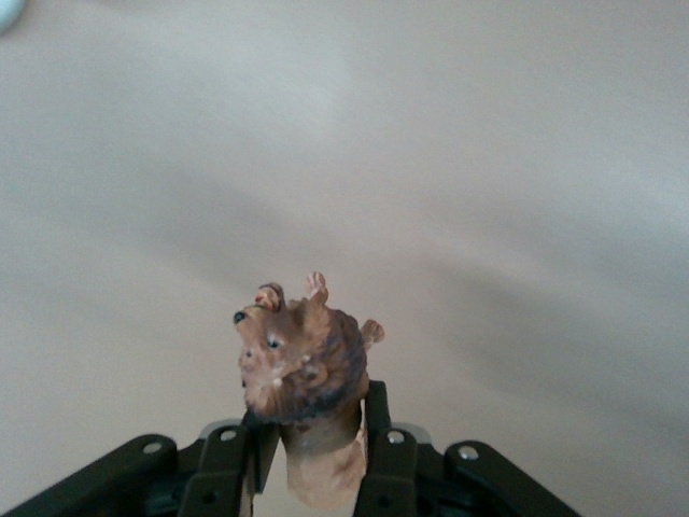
range to the lion statue at 301,367 (m)	0.10
measured distance pixel 399,336 to the lion statue at 301,367 (m)	0.23
pixel 171,259 z distance from camera (m)	0.35
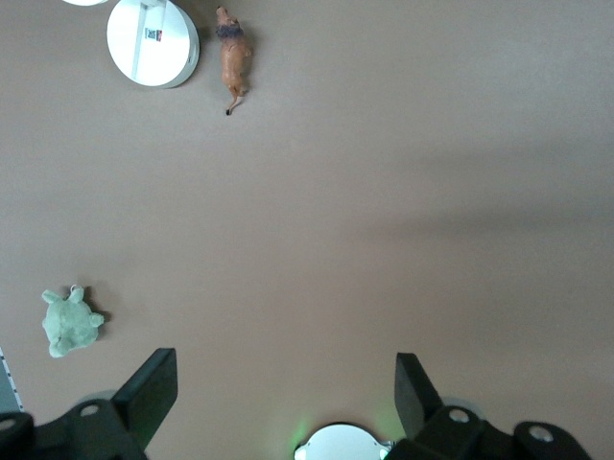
range to the green plush turtle at 70,323 (m)	0.63
measured distance pixel 140,97 to the green plush turtle at 70,323 (m)	0.40
pixel 560,131 z distance from camera (m)	0.52
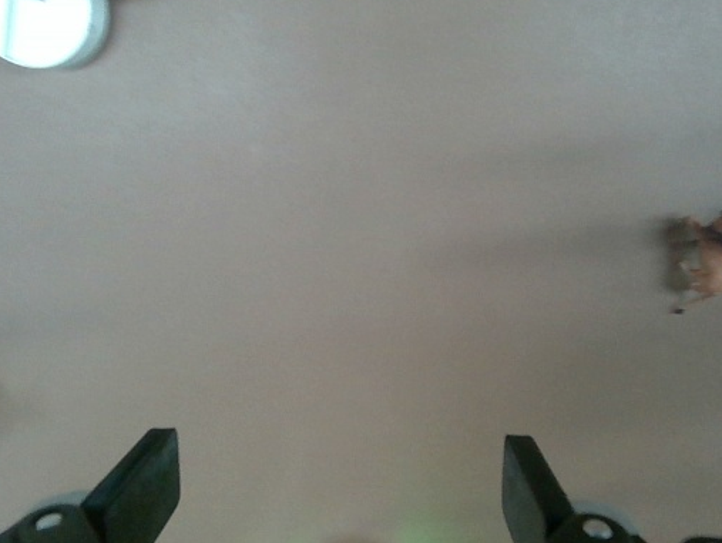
range to the statue at 702,257 (m)	0.56
measured distance pixel 279,347 to the statue at 702,257 (m)	0.46
pixel 625,391 z distance from camera (m)	0.64
